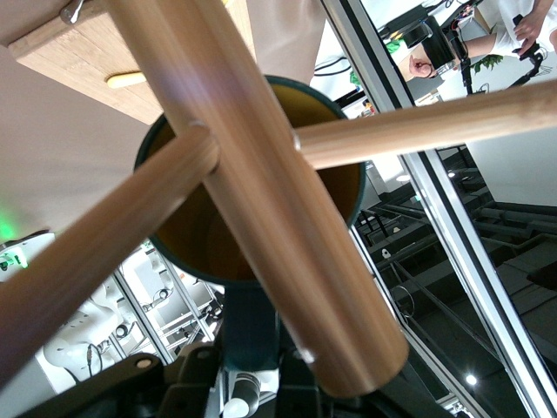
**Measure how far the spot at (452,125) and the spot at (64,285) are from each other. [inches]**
3.1 in

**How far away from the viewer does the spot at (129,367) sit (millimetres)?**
108 mm

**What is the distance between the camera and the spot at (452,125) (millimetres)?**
72 mm

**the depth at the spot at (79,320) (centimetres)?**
106.0 cm

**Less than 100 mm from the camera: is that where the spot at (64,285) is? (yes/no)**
yes

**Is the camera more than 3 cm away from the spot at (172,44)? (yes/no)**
yes

